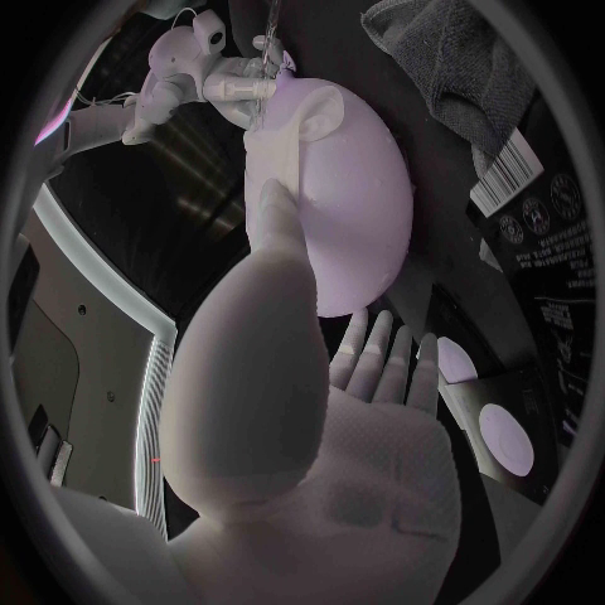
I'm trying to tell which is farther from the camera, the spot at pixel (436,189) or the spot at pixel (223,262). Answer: The spot at pixel (223,262)
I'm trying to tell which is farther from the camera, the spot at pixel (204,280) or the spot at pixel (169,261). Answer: The spot at pixel (204,280)
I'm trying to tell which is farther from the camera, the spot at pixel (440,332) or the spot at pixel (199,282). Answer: The spot at pixel (199,282)
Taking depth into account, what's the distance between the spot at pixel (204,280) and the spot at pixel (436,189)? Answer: 144.6 cm
